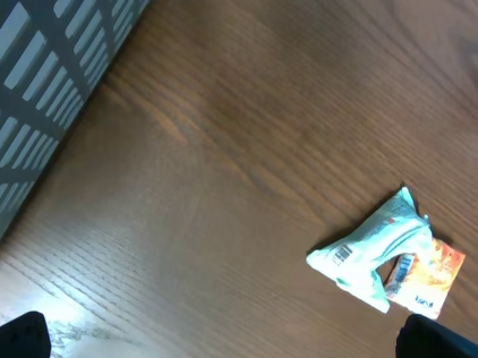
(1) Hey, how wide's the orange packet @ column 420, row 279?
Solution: 5.7 cm
